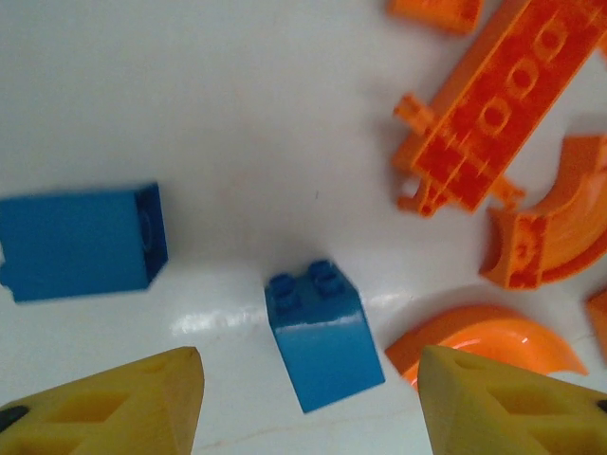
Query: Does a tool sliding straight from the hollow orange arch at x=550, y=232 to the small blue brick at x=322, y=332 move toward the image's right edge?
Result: No.
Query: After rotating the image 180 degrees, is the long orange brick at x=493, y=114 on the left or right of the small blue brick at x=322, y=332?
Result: Left.
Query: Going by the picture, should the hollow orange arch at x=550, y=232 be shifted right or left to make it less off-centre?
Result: Left.
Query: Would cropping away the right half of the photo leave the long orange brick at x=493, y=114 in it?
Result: No.
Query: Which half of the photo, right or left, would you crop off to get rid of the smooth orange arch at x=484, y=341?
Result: Right.
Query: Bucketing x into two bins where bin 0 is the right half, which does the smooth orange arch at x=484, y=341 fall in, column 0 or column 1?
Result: Column 0.
